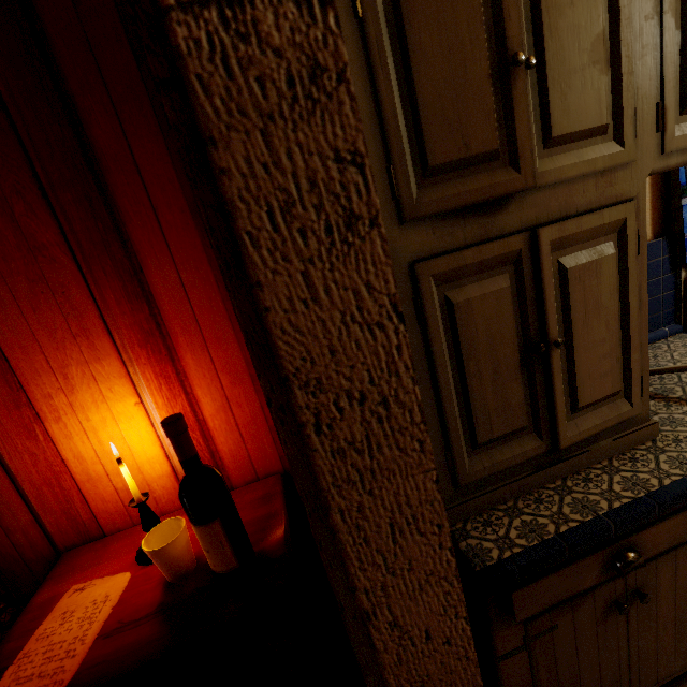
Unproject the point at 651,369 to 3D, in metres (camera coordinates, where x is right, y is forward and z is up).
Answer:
(1.09, 1.21, -0.09)

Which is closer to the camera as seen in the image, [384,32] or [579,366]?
[384,32]

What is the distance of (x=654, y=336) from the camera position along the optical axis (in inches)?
60.7

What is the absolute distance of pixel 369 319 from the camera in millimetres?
567

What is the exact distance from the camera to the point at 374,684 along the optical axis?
95 cm

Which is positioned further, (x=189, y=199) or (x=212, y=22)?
(x=189, y=199)

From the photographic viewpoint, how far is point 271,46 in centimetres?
46

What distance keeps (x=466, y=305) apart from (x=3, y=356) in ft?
4.42

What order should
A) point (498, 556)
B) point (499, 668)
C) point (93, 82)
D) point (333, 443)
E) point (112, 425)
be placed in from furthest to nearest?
point (112, 425) > point (93, 82) > point (499, 668) > point (498, 556) > point (333, 443)

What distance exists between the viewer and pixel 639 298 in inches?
35.7

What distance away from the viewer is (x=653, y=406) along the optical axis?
115cm

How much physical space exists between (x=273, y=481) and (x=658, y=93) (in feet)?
5.07

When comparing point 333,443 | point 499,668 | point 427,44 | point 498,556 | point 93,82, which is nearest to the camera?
point 333,443

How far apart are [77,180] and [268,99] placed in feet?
2.82

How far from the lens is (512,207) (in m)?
0.77

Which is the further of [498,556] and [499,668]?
[499,668]

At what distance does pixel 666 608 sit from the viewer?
0.96 metres

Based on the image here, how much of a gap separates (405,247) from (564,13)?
56 centimetres

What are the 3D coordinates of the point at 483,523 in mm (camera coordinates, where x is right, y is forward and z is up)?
(363, 889, -465)

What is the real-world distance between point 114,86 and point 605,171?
51.6 inches

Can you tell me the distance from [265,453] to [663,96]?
59.7 inches

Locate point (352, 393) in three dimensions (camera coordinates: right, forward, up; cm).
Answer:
(2, 59, -9)

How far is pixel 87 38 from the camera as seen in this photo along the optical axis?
933 mm
